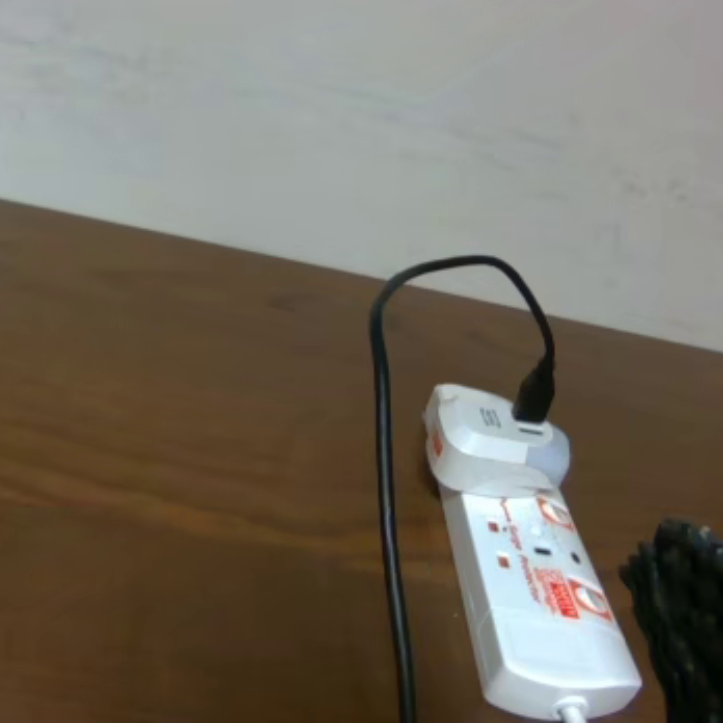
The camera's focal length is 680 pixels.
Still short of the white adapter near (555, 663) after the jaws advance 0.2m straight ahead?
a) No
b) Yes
a)
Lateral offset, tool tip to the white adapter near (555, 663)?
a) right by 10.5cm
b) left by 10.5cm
a)
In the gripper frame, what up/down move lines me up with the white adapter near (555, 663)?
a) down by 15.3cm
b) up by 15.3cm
a)
